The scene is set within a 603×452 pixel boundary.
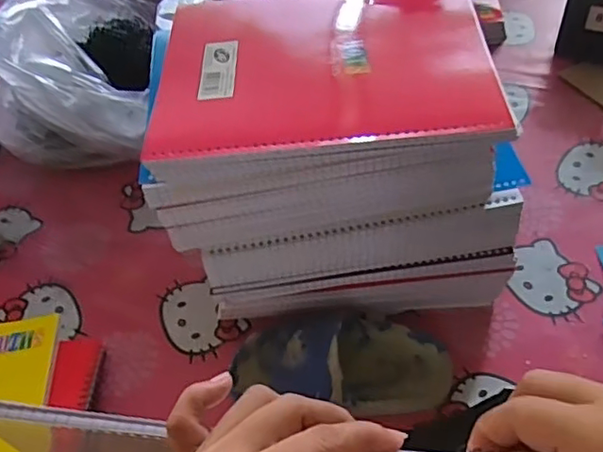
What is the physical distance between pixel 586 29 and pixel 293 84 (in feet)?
1.443

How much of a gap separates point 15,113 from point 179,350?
1.221 feet

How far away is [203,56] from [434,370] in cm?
31.4

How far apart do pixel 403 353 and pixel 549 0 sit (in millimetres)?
582

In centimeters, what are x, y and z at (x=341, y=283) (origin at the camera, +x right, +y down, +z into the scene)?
(3.3, 4.8, 49.8)

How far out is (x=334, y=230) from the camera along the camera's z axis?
18.05 inches

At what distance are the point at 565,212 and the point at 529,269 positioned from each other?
0.083 metres

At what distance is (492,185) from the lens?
1.466 ft

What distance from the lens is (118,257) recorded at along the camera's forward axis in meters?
0.609

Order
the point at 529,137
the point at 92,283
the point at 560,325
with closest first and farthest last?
the point at 560,325, the point at 92,283, the point at 529,137

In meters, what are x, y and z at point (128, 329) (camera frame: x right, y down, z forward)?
(-0.158, 0.095, 0.555)

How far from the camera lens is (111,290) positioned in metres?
0.583

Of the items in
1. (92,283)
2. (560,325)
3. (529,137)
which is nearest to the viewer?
(560,325)

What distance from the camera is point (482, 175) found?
44.2cm

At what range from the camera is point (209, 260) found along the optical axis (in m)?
0.468

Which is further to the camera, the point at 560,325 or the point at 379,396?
the point at 560,325

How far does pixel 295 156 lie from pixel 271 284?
127 mm

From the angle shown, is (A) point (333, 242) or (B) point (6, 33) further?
(B) point (6, 33)

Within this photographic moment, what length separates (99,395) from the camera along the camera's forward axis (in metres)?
0.515

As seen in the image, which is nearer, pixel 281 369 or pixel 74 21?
pixel 281 369

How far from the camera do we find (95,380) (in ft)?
1.698

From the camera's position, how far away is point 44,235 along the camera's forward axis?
2.124 feet

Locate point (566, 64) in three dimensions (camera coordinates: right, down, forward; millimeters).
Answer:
(330, -201, 729)
